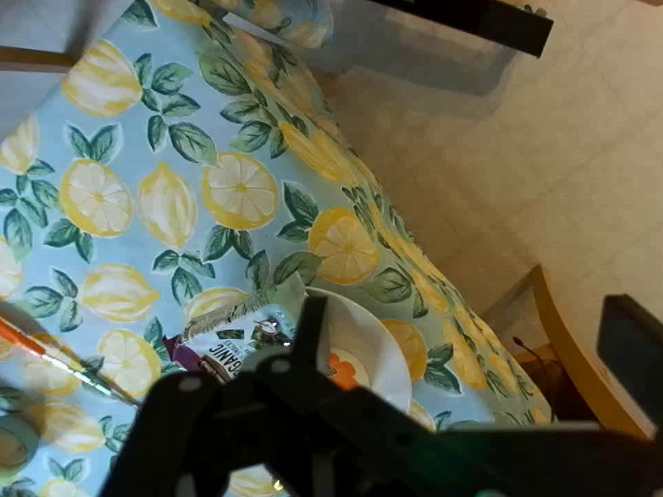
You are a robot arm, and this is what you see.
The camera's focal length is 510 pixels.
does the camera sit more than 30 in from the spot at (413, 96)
Yes.
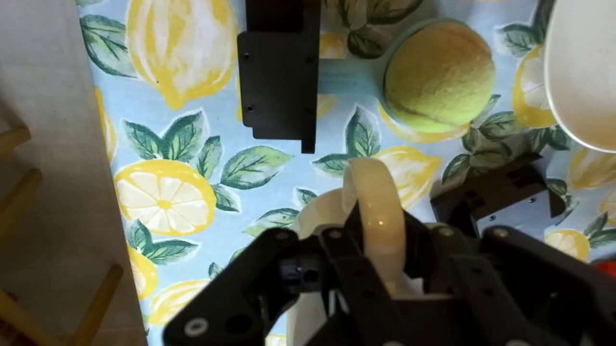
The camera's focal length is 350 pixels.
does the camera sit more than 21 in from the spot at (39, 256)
Yes.
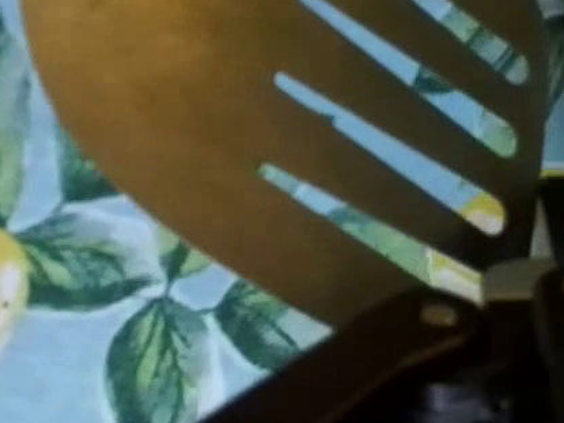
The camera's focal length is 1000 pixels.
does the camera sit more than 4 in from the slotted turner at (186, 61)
Yes.
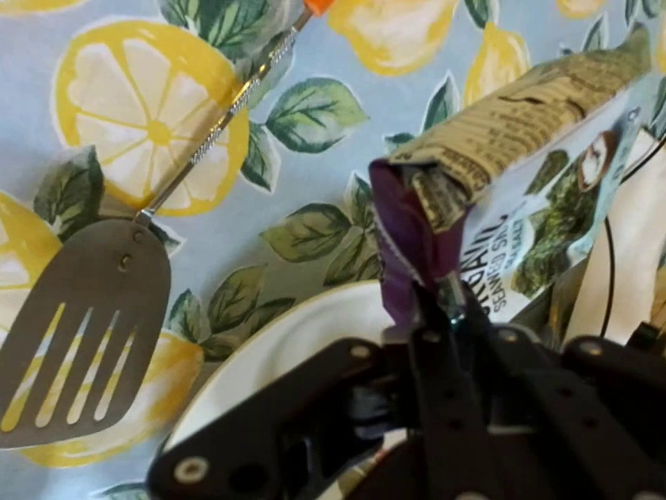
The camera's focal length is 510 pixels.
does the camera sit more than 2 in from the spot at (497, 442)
Yes.
